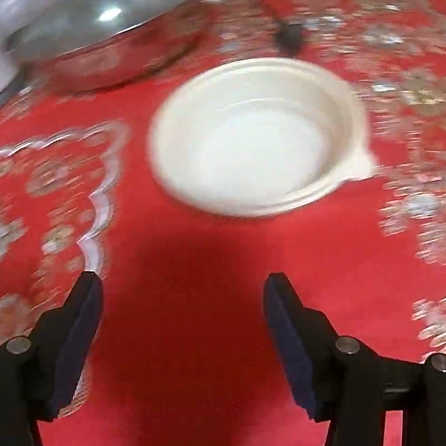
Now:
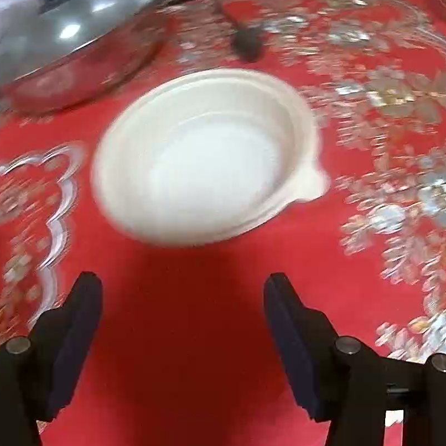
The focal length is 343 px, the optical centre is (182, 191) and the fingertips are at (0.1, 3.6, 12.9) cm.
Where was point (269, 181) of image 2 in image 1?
[316, 164]
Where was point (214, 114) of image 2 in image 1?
[263, 100]
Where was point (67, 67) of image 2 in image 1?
[110, 49]
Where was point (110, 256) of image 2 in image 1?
[158, 228]
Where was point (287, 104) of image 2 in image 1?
[334, 95]
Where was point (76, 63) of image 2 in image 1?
[119, 46]
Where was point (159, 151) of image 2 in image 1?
[208, 131]
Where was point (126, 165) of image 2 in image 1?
[177, 142]
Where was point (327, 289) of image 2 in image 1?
[368, 266]
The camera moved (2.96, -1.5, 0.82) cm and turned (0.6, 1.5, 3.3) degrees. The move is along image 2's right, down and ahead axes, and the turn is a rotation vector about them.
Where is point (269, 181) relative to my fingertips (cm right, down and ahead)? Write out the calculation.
Same point in image 1: (316, 164)
Lens distortion: too large to triangulate
Estimated depth ≈ 23.4 cm
Right of the camera = (x - centre x) × depth / focal length = (269 - 182) × 23.4 / 343 = 5.9 cm
Down from the camera = (y - centre y) × depth / focal length = (181 - 191) × 23.4 / 343 = -0.7 cm
Offset = (right, down, depth) - fingertips = (5.9, -0.7, 23.4) - (0.1, 3.6, 12.9) = (5.8, -4.3, 10.5) cm
Between the fingers? no
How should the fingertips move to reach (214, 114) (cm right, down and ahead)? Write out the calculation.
Same point in image 1: (263, 100)
Lens distortion: too large to triangulate
Estimated depth ≈ 26.7 cm
Right of the camera = (x - centre x) × depth / focal length = (214 - 182) × 26.7 / 343 = 2.5 cm
Down from the camera = (y - centre y) × depth / focal length = (114 - 191) × 26.7 / 343 = -6.0 cm
Offset = (right, down, depth) - fingertips = (2.5, -6.0, 26.7) - (0.1, 3.6, 12.9) = (2.4, -9.6, 13.8) cm
Between the fingers? no
